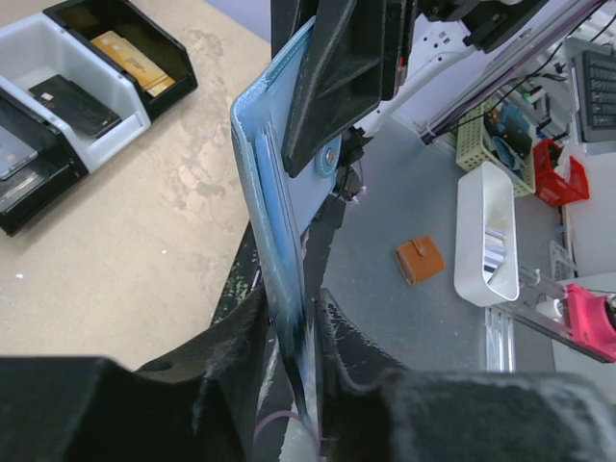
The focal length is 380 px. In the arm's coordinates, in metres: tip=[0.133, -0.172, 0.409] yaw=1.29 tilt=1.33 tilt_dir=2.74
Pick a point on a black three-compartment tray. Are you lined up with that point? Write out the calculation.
Black three-compartment tray: at (24, 207)
Going straight down, the gripper lands at: (162, 384)
Offset right in the picture ≈ -0.190 m
Offset up in the picture ≈ 0.179 m
Picture right, in the arm's axes = (cos(yaw), sin(yaw)) = (cos(1.29), sin(1.29)) = (0.277, 0.961)
Picture up, in the arm's axes = (-sin(yaw), cos(yaw)) = (-0.961, 0.277)
Move = offset right × picture right + offset up × picture up = -0.190 × (0.277, 0.961) + 0.179 × (-0.961, 0.277) = (-0.225, -0.133) m
New position = tip + move = (0.133, -0.172) + (-0.225, -0.133) = (-0.092, -0.305) m
Distance to move = √((-0.225)² + (-0.133)²) = 0.261 m
Lined up (within 0.02 m)? 0.261 ≥ 0.02, so no
